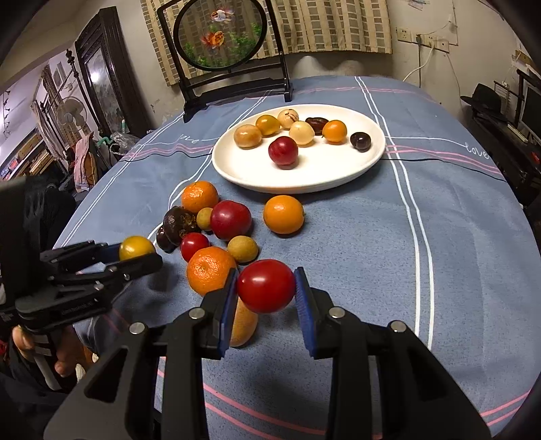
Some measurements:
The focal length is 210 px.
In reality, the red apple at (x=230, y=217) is 4.1 cm wide.
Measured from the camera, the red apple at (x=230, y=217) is 19.4 cm away.
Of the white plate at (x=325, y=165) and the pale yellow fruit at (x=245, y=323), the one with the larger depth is the white plate.
